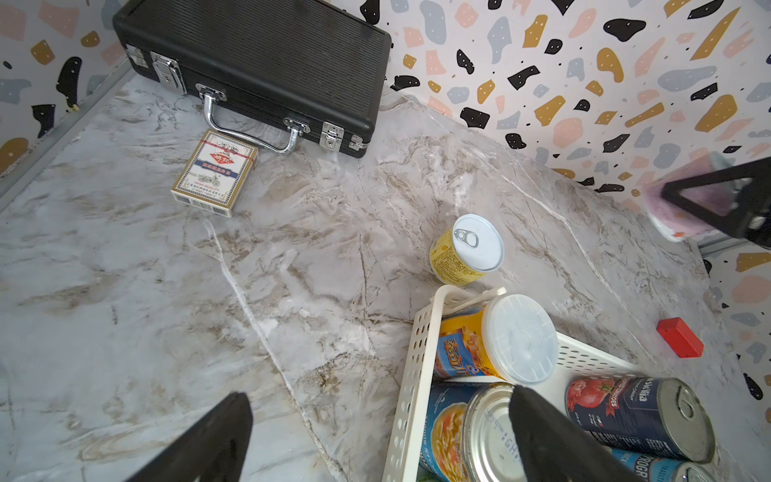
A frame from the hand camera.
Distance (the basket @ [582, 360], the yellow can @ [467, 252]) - 19 cm
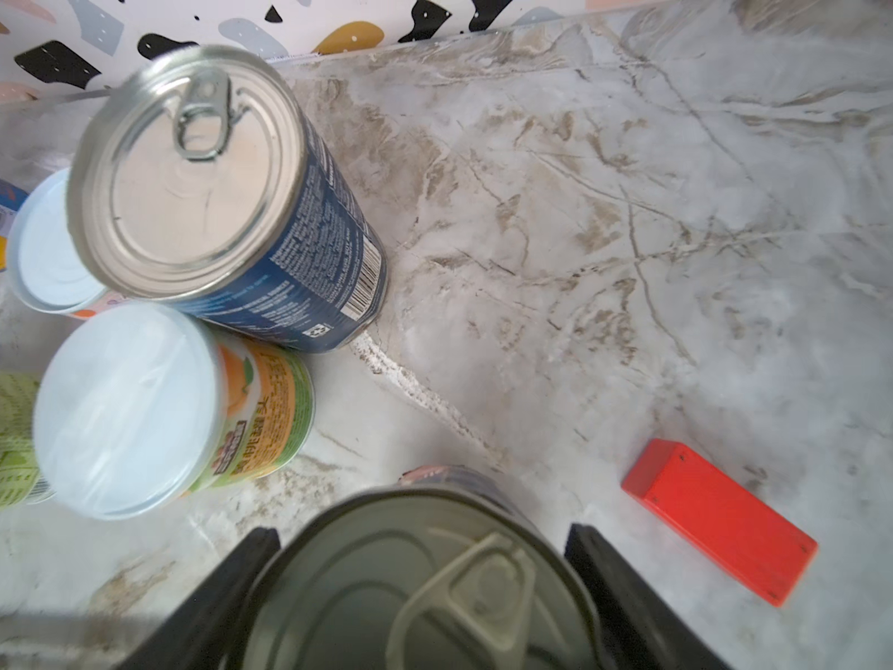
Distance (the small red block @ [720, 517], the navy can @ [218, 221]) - 21 cm
